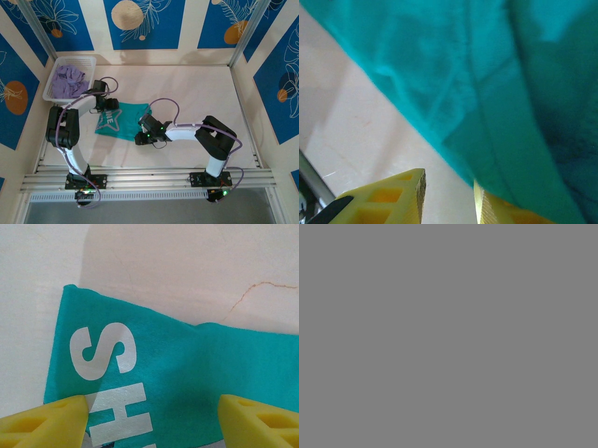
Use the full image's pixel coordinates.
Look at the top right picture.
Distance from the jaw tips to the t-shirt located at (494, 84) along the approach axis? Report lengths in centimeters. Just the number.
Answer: 0.6
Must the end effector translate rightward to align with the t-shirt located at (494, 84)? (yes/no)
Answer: yes
